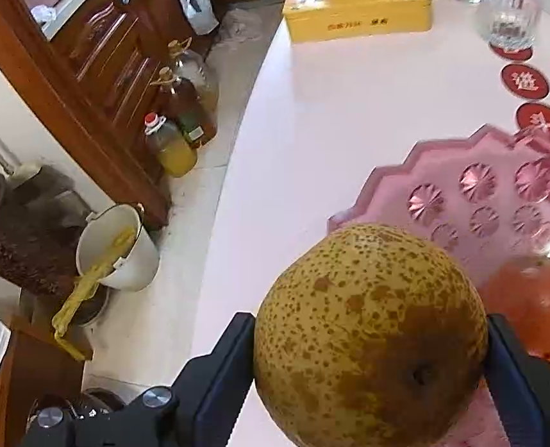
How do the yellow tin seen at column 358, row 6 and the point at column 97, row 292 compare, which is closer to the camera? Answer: The yellow tin seen at column 358, row 6
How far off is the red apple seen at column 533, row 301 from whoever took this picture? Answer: 18.6 cm
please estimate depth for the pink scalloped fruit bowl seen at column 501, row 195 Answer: 25.1 cm
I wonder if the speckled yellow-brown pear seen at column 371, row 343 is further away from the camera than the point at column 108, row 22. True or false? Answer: False
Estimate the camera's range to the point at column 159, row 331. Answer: 117.2 cm
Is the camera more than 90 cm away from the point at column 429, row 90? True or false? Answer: False
